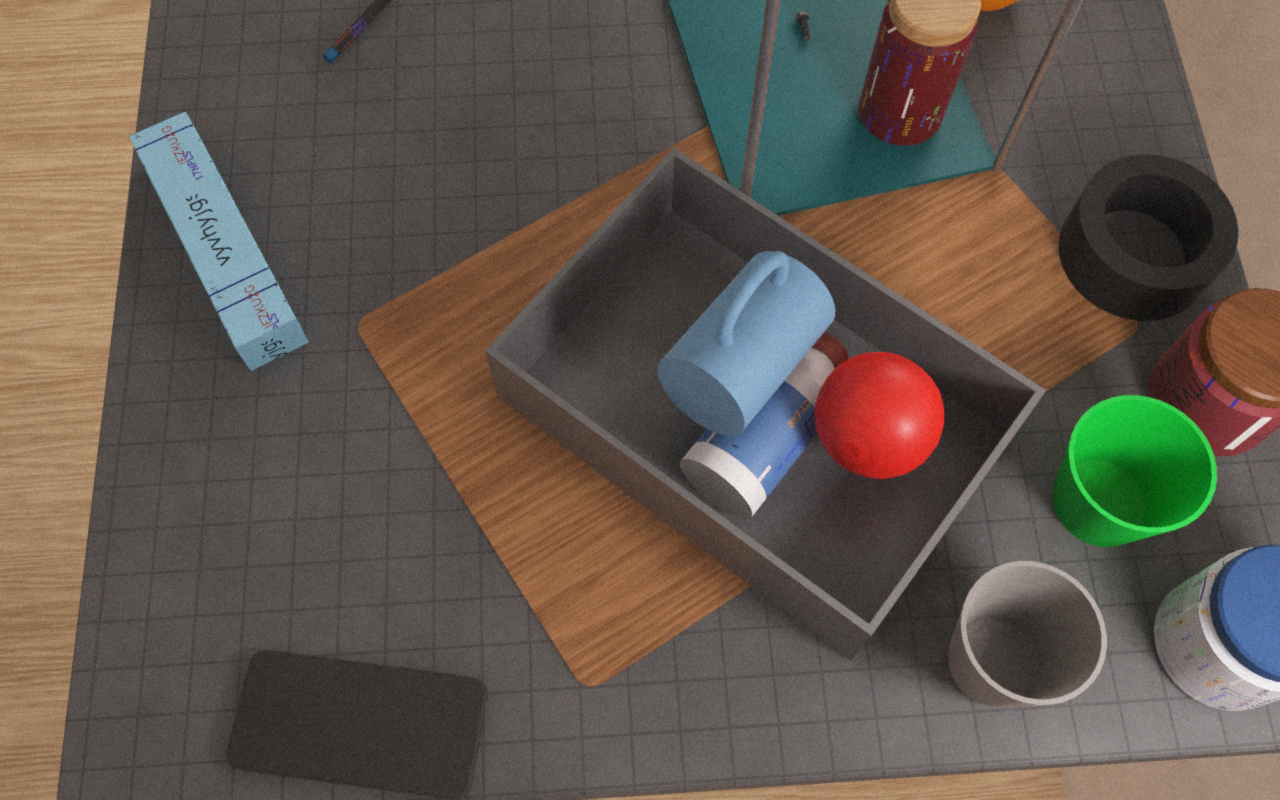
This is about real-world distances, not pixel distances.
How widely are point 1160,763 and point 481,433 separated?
0.923 metres

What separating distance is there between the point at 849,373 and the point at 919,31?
247mm

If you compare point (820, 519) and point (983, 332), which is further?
point (983, 332)

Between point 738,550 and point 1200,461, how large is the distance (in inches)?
11.68

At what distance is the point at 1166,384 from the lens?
826 millimetres

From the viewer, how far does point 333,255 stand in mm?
906

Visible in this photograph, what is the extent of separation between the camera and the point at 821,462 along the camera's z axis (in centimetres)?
83.7

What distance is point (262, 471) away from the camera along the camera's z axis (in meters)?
0.839

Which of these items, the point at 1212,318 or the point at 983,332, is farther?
the point at 983,332

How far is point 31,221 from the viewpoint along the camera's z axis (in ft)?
6.530

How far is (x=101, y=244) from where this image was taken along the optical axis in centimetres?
197.4

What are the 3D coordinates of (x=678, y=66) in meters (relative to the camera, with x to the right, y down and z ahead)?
(0.031, -0.266, 0.975)

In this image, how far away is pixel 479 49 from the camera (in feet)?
3.218

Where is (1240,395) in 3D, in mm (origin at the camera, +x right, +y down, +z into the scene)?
(377, -3, 767)

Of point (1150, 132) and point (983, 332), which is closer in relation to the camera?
point (983, 332)

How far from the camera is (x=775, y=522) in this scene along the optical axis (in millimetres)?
820

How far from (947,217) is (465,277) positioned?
1.189ft

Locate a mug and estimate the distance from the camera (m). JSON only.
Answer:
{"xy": [747, 342], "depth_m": 0.742}
